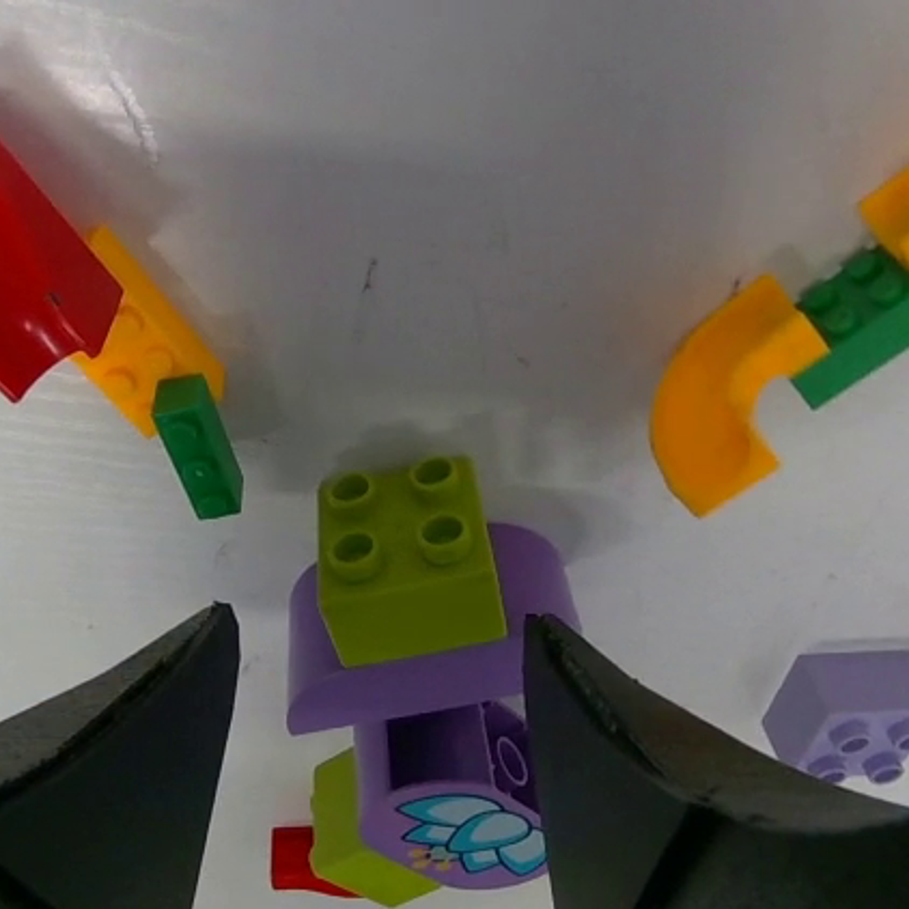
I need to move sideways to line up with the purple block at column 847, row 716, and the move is 11.5 centimetres to the right.
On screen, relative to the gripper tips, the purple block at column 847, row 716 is lower.
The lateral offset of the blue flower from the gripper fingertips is 2.0 centimetres to the right.
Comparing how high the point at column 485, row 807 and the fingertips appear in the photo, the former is lower.
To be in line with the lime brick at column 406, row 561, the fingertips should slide 0.5 centimetres to the right.
